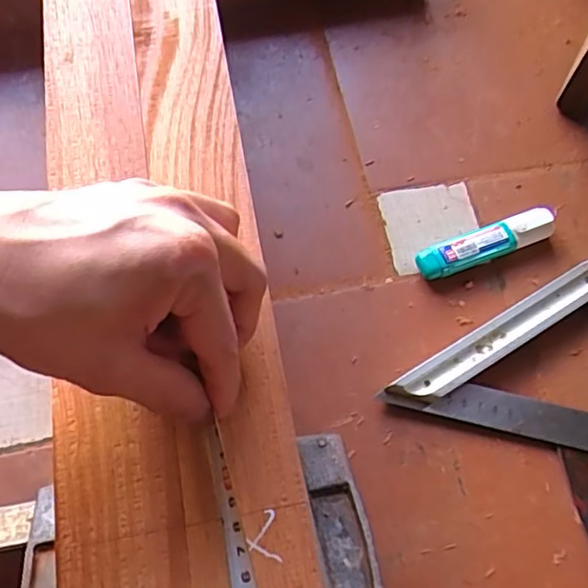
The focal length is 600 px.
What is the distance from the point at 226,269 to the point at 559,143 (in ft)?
1.162

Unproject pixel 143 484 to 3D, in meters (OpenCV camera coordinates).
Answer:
(-0.066, 0.084, 0.263)

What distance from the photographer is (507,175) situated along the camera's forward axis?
47.0 centimetres

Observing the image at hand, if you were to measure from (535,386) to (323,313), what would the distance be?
0.148 meters

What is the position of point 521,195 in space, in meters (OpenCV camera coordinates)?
(0.177, -0.077, 0.463)

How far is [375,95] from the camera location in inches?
19.63

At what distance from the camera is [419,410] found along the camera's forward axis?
384mm

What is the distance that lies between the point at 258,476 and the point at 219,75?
235 millimetres

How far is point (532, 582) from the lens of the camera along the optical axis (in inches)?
13.78

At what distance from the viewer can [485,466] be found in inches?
14.71

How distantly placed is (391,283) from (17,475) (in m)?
0.273

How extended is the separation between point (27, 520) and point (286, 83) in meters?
0.375

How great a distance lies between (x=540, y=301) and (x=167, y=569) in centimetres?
29.4

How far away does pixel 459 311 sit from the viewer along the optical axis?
419 millimetres

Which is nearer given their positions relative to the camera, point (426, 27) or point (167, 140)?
point (167, 140)

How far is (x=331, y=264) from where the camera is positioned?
43.2 centimetres

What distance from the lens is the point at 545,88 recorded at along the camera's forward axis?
499 millimetres

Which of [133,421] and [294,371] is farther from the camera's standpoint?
[294,371]

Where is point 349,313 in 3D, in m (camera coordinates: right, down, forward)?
(0.039, 0.014, 0.420)

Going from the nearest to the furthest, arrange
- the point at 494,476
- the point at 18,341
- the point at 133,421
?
the point at 18,341 → the point at 133,421 → the point at 494,476

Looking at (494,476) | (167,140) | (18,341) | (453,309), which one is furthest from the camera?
(453,309)

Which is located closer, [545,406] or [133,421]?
[133,421]

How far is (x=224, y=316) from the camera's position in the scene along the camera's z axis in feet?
0.765
